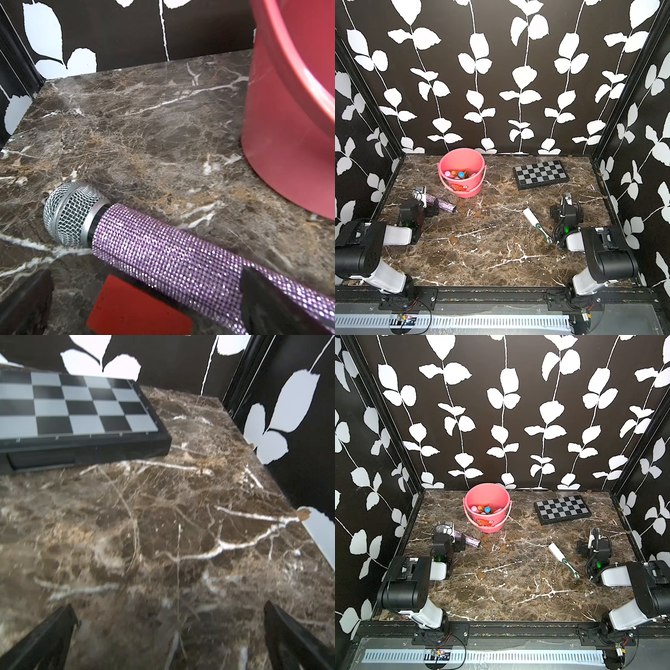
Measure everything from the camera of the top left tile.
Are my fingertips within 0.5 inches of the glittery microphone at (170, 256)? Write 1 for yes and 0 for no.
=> 0
